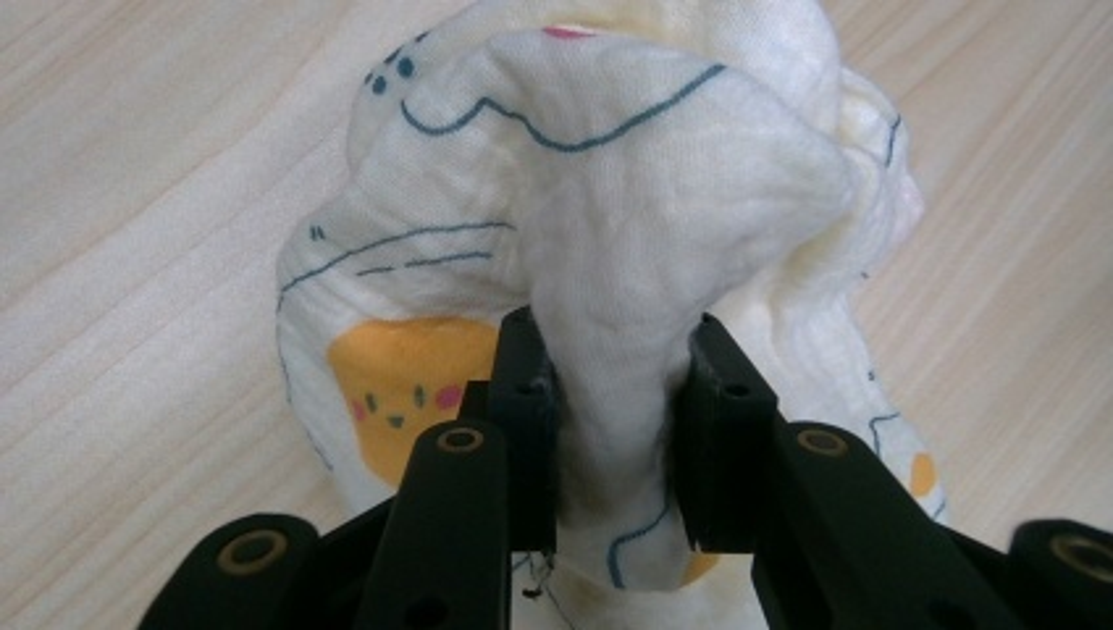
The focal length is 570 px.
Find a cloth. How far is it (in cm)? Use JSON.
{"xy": [628, 158], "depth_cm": 7.7}
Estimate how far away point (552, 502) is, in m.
0.08
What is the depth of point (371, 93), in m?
0.11
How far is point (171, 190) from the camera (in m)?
0.14
